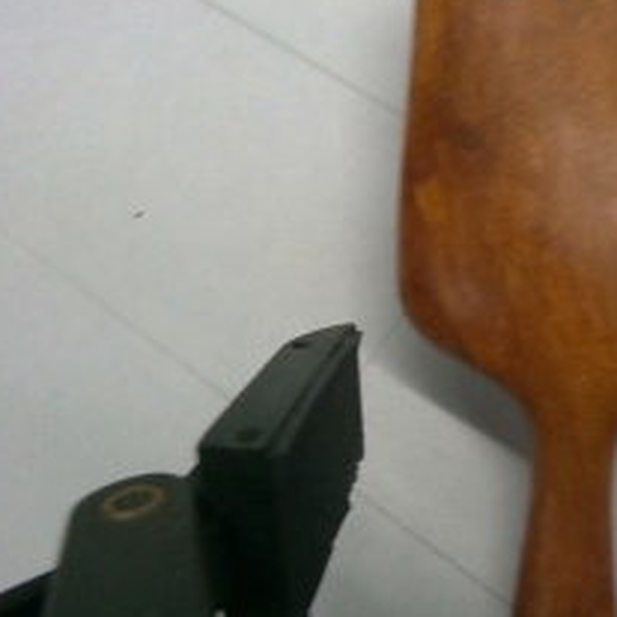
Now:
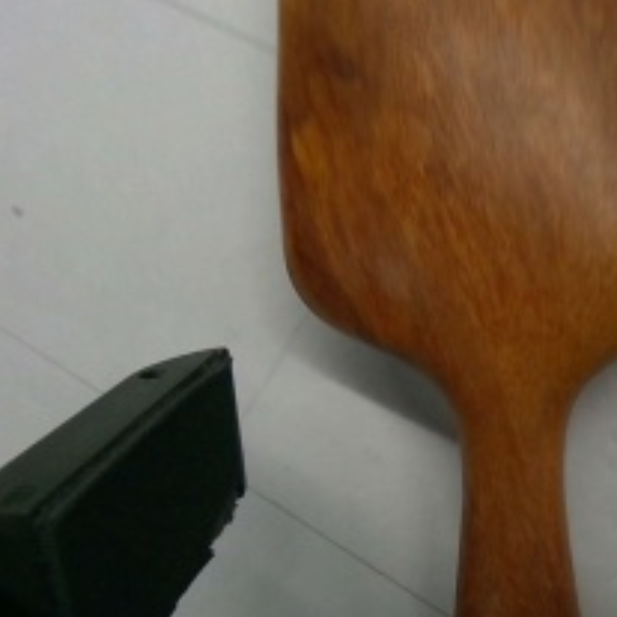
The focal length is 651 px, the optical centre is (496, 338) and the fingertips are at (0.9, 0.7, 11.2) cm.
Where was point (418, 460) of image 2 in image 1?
[481, 463]
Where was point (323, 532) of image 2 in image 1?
[393, 515]
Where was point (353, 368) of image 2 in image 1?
[429, 380]
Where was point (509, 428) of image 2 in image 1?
[577, 440]
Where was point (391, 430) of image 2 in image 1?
[459, 436]
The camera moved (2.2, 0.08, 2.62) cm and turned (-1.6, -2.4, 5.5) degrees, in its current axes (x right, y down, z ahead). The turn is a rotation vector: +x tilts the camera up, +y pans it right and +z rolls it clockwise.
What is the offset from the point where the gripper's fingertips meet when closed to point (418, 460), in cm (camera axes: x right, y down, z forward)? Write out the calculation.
In image 1: (481, 463)
Lens distortion: small
Without the rotation = (481, 463) rotated by (1.6, 2.4, -5.5) degrees = (519, 444)
Shift in x = 519 − 418 = 101 px
Pixels from centre = 519 − 496 = 23 px
Depth = (focal length × move right − pixels from centre × move ahead) ÷ shift = (651 × 2.2 − 23 × 2.62) ÷ 101 = (1432.2 − 60.26) ÷ 101 = 1371.94 ÷ 101 = 13.6 cm
Right of the camera = (x − centre x) × depth ÷ focal length = (418 − 496) × 13.6 ÷ 651 = -1.6 cm
Down from the camera = (y − centre y) × depth ÷ focal length = (460 − 338) × 13.6 ÷ 651 = 2.5 cm
Offset = (right, down, depth) − fingertips = (-1.6, 2.5, 13.6) − (0.9, 0.7, 11.2) = (-2.5, 1.8, 2.4) cm
Would the fingertips close on that exact spot? no
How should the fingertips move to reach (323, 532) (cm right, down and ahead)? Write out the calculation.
In image 1: (393, 515)
Lens distortion: small
Without the rotation = (393, 515) rotated by (1.6, 2.4, -5.5) degrees = (438, 502)
Shift in x = 438 − 323 = 115 px
Pixels from centre = 438 − 496 = -58 px
Depth = (focal length × move right − pixels from centre × move ahead) ÷ shift = (651 × 2.2 − (-58) × 2.62) ÷ 115 = (1432.2 − (-151.96)) ÷ 115 = 1584.16 ÷ 115 = 13.8 cm
Right of the camera = (x − centre x) × depth ÷ focal length = (323 − 496) × 13.8 ÷ 651 = -3.7 cm
Down from the camera = (y − centre y) × depth ÷ focal length = (532 − 338) × 13.8 ÷ 651 = 4.1 cm
Offset = (right, down, depth) − fingertips = (-3.7, 4.1, 13.8) − (0.9, 0.7, 11.2) = (-4.6, 3.4, 2.6) cm
Would the fingertips close on that exact spot? no
